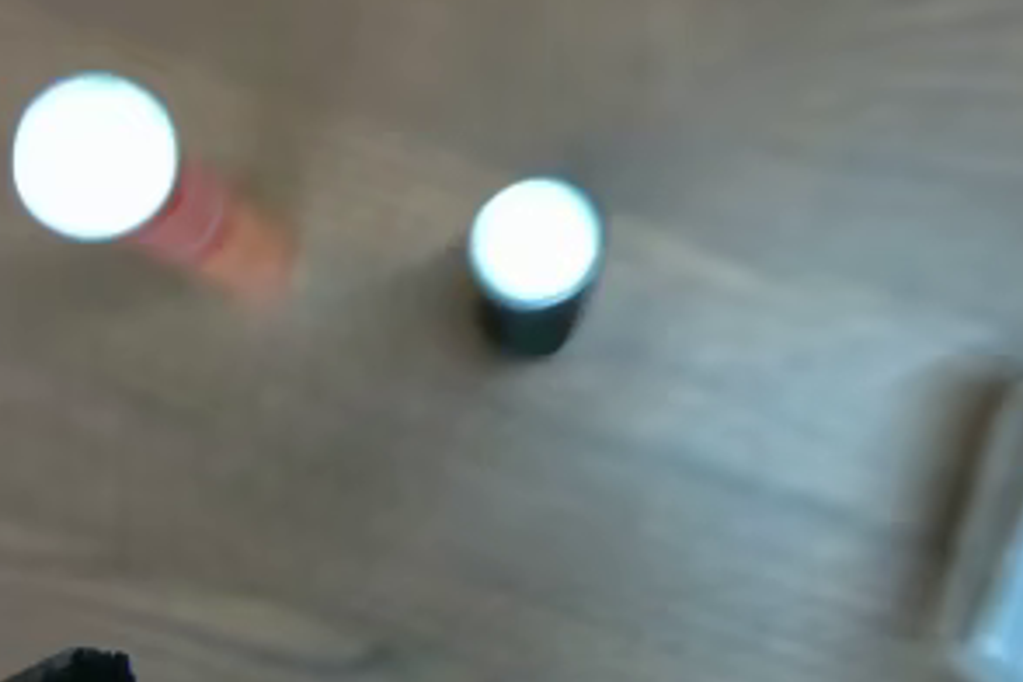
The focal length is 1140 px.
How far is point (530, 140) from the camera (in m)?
0.393
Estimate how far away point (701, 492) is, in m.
0.385
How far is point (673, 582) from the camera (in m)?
0.381
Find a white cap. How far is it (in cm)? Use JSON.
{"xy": [92, 144], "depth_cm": 24.5}
